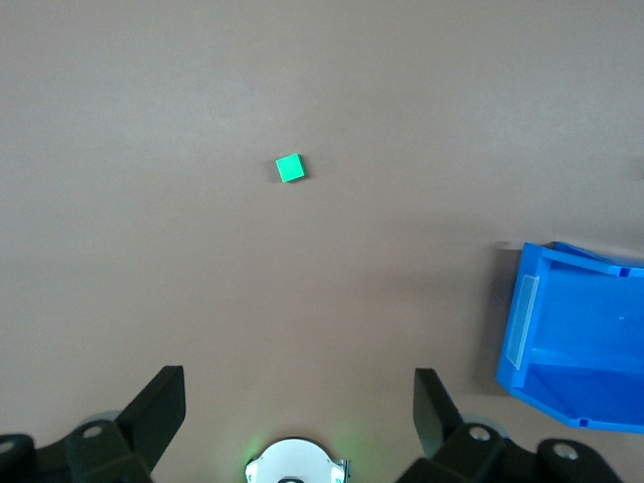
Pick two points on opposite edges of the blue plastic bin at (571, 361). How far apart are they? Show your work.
Real span ≈ 24.9 cm
Edge pixels: (568, 423), (585, 249)
Span in the image = sqrt((585 - 568)^2 + (423 - 249)^2) = 175 px
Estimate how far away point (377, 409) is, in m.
0.695
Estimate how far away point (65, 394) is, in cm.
70.4
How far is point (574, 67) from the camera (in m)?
0.573
